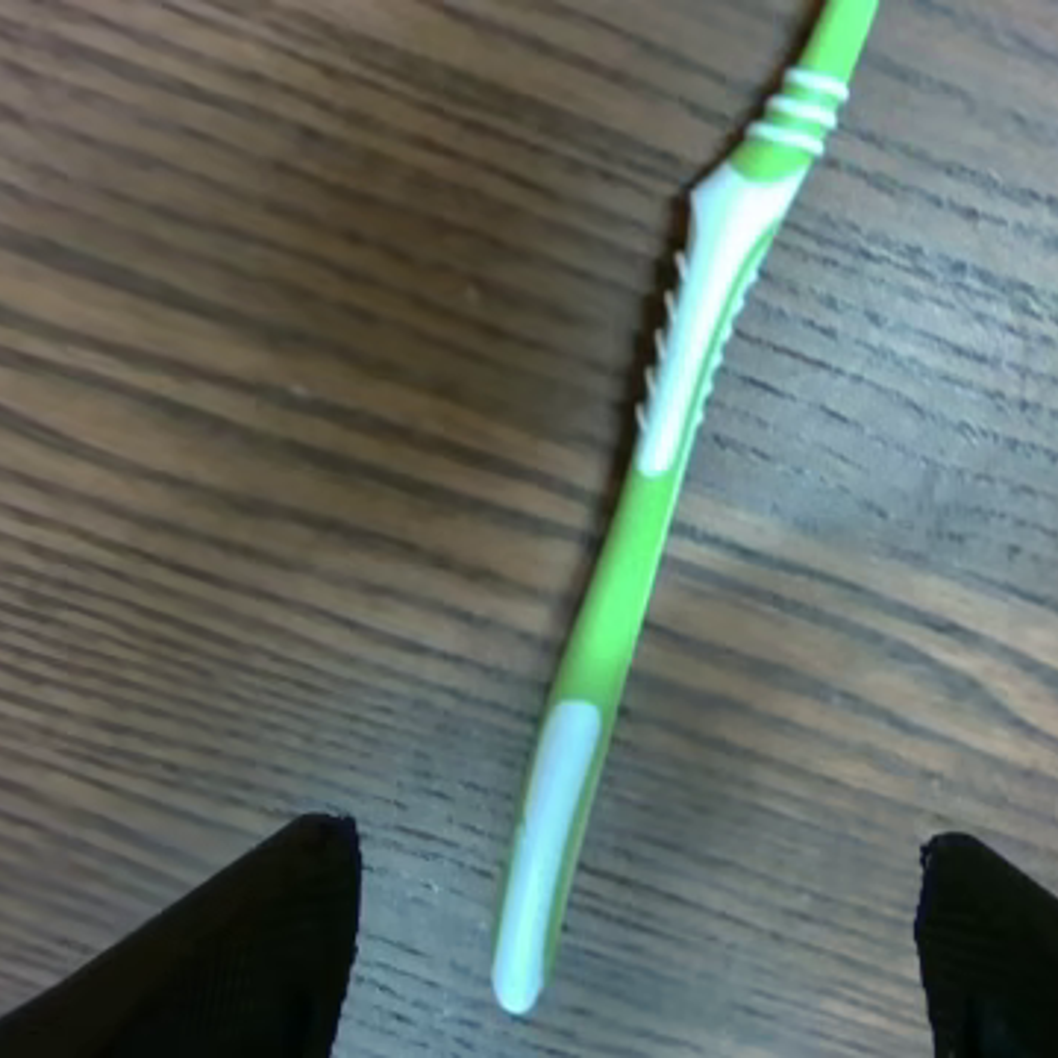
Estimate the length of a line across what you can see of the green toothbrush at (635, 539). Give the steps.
Real span ≈ 12.7 cm
Endpoints: (494, 957), (797, 64)
Span in pixels = √((797 − 494)² + (957 − 64)²) = 943 px
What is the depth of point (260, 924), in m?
0.07
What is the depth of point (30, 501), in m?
0.13
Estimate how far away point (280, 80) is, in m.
0.12
